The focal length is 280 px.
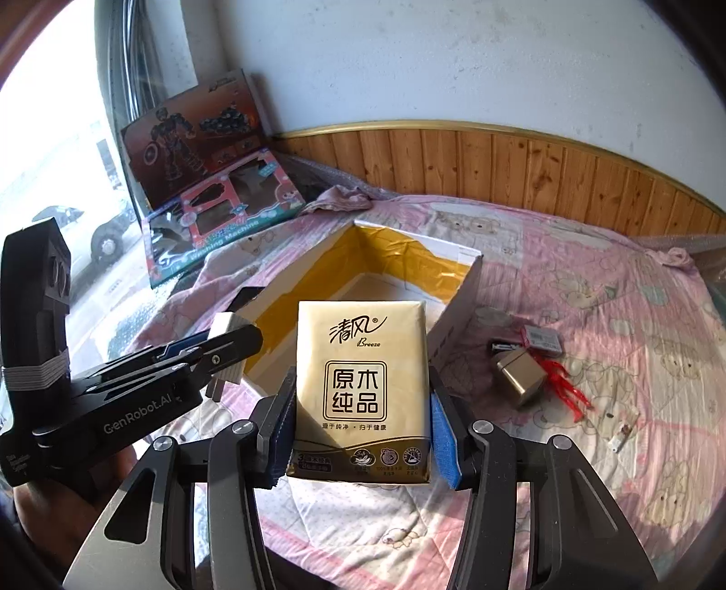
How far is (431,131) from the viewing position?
0.60 metres

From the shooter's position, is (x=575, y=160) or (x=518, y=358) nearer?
(x=518, y=358)

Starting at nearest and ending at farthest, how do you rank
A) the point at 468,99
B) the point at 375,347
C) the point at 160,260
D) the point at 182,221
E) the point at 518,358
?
the point at 375,347 → the point at 518,358 → the point at 468,99 → the point at 160,260 → the point at 182,221

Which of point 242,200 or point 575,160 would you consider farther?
point 242,200

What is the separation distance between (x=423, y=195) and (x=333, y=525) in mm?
775

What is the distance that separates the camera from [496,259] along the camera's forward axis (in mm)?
516

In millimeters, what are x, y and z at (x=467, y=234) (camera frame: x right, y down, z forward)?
(247, -153, 596)

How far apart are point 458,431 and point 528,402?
12.04 inches

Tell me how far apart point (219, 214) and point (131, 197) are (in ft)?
1.64

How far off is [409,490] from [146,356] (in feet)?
0.92

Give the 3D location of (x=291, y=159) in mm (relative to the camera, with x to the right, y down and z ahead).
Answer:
(-221, -463, 818)

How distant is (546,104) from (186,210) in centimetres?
100.4

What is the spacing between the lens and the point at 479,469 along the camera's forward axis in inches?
2.49

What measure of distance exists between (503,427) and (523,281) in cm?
29.2

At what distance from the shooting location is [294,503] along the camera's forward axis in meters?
0.25

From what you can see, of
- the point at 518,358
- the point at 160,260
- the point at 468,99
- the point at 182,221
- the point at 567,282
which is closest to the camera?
the point at 518,358

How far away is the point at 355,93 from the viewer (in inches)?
24.13

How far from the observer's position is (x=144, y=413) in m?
0.07

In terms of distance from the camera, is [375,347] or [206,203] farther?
[206,203]

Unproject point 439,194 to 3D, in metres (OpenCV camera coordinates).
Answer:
(0.224, -0.295, 0.718)

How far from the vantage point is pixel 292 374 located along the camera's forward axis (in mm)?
111

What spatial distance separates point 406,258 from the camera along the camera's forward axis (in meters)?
0.44

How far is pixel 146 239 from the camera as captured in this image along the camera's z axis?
64.3cm
